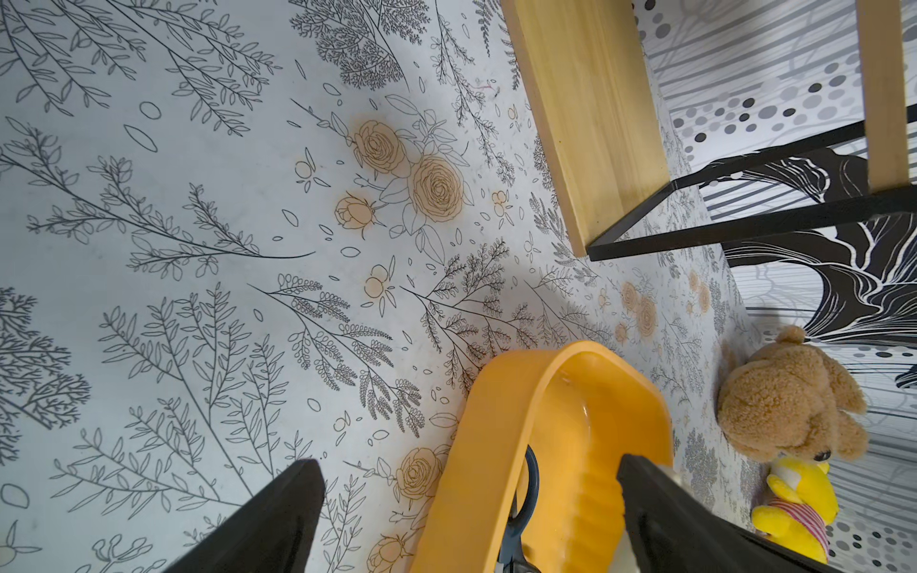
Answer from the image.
Prompt: Would you need to slide right to line up with the orange storage box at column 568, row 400?
Response: yes

Prompt: Tell me whether the jaws would still fall short of the orange storage box once pushed 30 centimetres along their axis.
Response: no

